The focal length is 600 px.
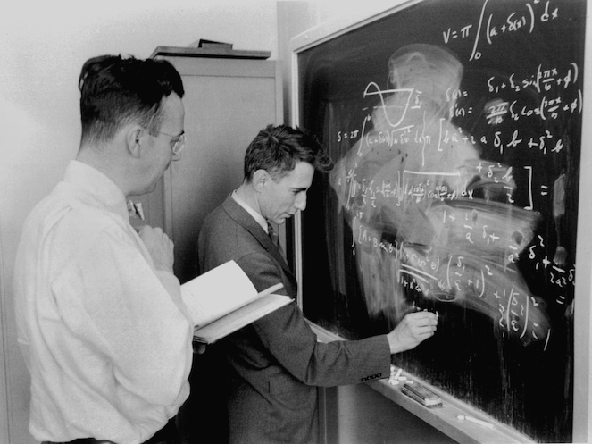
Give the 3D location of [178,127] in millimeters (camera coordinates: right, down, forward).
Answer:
(-250, -201, 1281)

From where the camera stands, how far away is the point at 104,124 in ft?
3.95

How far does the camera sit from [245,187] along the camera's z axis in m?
1.84

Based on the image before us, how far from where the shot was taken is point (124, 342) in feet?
3.57

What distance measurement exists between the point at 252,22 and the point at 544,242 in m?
1.90

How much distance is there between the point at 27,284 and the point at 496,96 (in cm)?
101

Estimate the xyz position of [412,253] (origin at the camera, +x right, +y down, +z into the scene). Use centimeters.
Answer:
(30, 8, 157)

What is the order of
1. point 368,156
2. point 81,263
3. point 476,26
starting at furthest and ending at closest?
point 368,156 > point 476,26 > point 81,263

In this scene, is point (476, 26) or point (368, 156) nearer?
point (476, 26)

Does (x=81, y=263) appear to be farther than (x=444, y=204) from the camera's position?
No

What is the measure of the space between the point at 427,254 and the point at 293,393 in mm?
561

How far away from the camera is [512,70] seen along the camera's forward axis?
3.98ft

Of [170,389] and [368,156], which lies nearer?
[170,389]

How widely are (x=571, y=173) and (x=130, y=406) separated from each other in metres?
0.93

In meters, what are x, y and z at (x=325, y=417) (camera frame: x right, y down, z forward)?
(0.11, 0.73, 2.24)

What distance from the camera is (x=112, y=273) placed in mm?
1075

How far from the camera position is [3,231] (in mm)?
2505

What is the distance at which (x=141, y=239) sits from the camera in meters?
1.22

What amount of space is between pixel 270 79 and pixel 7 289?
1398 mm

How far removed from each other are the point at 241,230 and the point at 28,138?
126 cm

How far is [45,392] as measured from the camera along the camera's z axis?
1.19m

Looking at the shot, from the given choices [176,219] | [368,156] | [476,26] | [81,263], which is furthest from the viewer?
[176,219]

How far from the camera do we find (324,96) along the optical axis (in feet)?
6.66
